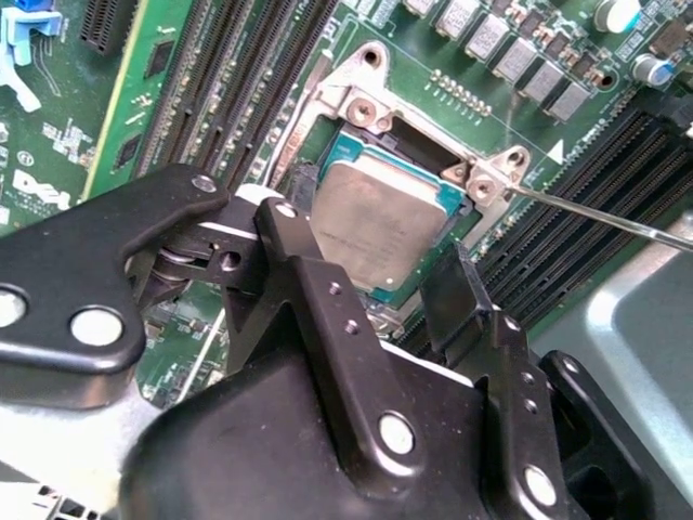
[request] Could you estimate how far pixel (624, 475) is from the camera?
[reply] 91 mm
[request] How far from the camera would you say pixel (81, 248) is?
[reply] 66 mm
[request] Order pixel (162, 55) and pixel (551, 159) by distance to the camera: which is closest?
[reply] pixel (162, 55)
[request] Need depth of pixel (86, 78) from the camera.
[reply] 129 mm
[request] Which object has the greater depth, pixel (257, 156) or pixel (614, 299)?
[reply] pixel (614, 299)
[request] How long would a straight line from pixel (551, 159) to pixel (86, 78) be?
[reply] 148 mm
